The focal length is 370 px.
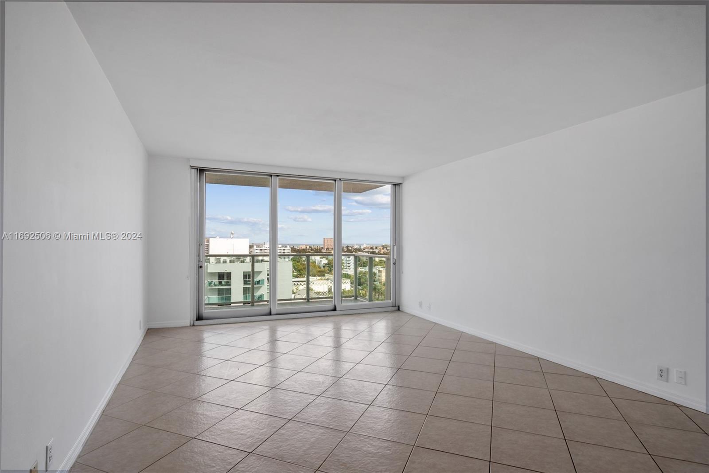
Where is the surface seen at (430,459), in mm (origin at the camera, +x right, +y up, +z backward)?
(440, -1300, -2158)

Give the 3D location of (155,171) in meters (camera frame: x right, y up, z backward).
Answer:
(-2.84, 0.92, -5.28)

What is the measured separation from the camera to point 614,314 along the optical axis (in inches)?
134

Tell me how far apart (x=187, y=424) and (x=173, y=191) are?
12.2 feet

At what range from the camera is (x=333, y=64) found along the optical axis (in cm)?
251

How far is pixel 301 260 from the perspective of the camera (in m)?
6.31

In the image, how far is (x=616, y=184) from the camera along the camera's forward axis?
3395mm

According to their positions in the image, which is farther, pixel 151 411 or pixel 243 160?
pixel 243 160

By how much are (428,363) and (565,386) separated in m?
1.24

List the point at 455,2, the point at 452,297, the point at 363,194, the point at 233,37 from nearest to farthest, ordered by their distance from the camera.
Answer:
the point at 455,2
the point at 233,37
the point at 452,297
the point at 363,194

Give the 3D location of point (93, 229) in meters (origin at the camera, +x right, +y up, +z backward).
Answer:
(-1.75, 0.05, -2.49)

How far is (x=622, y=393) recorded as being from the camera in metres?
3.13

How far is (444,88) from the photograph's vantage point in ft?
9.47

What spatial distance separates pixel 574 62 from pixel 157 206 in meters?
5.17

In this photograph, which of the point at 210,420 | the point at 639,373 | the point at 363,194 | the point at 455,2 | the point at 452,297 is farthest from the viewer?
the point at 363,194

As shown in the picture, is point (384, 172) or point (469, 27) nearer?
point (469, 27)

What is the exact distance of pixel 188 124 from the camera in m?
3.82

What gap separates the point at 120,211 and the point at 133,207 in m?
0.74

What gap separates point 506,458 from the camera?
85.3 inches

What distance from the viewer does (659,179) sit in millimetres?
3088

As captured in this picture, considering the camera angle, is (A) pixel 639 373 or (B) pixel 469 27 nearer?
(B) pixel 469 27

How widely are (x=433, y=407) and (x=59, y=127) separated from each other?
2963 mm

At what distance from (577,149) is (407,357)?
278cm
